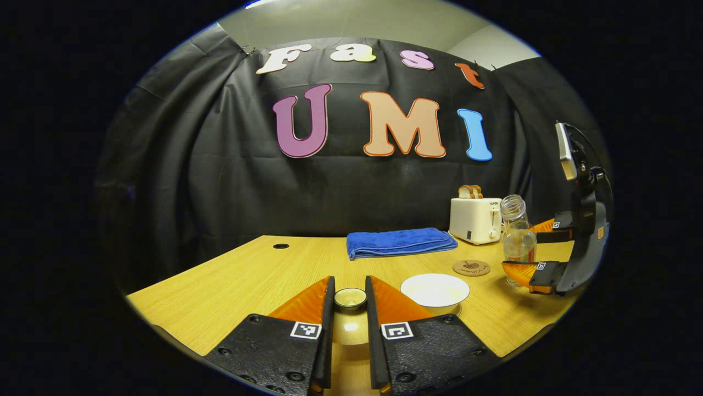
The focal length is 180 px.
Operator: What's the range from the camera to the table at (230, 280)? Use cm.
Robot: 24.8
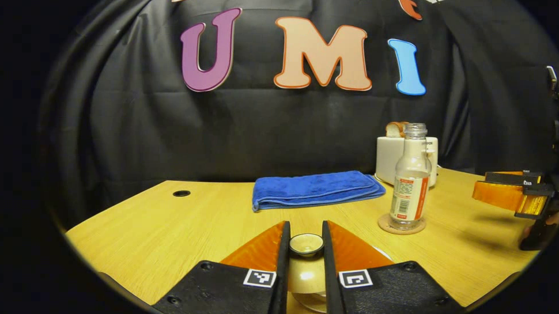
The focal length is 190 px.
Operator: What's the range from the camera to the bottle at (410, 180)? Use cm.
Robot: 21.0
